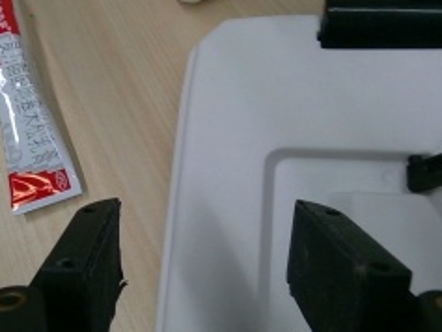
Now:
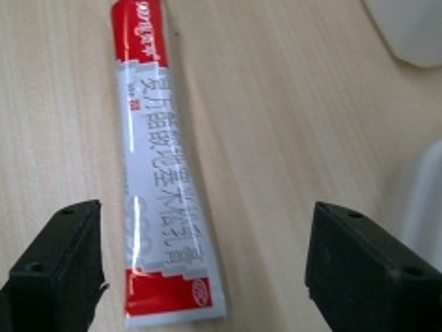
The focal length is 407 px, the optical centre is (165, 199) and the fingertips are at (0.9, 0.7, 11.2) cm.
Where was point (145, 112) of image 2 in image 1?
[5, 66]
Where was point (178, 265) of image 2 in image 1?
[42, 164]
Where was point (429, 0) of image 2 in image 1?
out of view
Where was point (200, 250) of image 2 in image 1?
[56, 151]
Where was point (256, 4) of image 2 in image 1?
out of view
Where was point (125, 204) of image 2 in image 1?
[1, 132]
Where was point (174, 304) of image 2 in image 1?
[44, 192]
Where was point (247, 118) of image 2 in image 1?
[85, 62]
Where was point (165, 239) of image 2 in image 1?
[30, 148]
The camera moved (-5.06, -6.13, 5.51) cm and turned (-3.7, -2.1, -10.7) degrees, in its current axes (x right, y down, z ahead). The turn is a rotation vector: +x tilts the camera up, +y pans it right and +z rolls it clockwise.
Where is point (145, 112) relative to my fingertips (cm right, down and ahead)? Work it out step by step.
In image 1: (5, 66)
Lens distortion: small
Corrected for the turn = (5, 66) rotated by (3.7, 2.1, 10.7) degrees = (48, 12)
Shift in y = 12 − 112 = -100 px
Pixels from centre = 12 − 199 = -187 px
Depth = (focal length × move down − pixels from centre × move ahead) ÷ shift = (407 × (-6.13) − (-187) × 5.51) ÷ (-100) = (-2494.91 − (-1030.37)) ÷ (-100) = -1464.54 ÷ (-100) = 14.6 cm
Right of the camera = (x − centre x) × depth ÷ focal length = (145 − 165) × 14.6 ÷ 407 = -0.7 cm
Down from the camera = (y − centre y) × depth ÷ focal length = (112 − 199) × 14.6 ÷ 407 = -3.1 cm
From the fingertips = (right, down, depth) − fingertips = (-0.7, -3.1, 14.6) − (0.9, 0.7, 11.2) = (-1.6, -3.8, 3.4) cm
Is that point where the fingertips would close? no
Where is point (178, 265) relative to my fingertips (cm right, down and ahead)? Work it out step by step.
In image 1: (42, 164)
Lens distortion: small
Corrected for the turn = (42, 164) rotated by (3.7, 2.1, 10.7) degrees = (68, 117)
Shift in y = 117 − 265 = -148 px
Pixels from centre = 117 − 199 = -82 px
Depth = (focal length × move down − pixels from centre × move ahead) ÷ shift = (407 × (-6.13) − (-82) × 5.51) ÷ (-148) = (-2494.91 − (-451.82)) ÷ (-148) = -2043.09 ÷ (-148) = 13.8 cm
Right of the camera = (x − centre x) × depth ÷ focal length = (178 − 165) × 13.8 ÷ 407 = 0.4 cm
Down from the camera = (y − centre y) × depth ÷ focal length = (265 − 199) × 13.8 ÷ 407 = 2.2 cm
From the fingertips = (right, down, depth) − fingertips = (0.4, 2.2, 13.8) − (0.9, 0.7, 11.2) = (-0.5, 1.5, 2.6) cm
Is that point where the fingertips would close? no
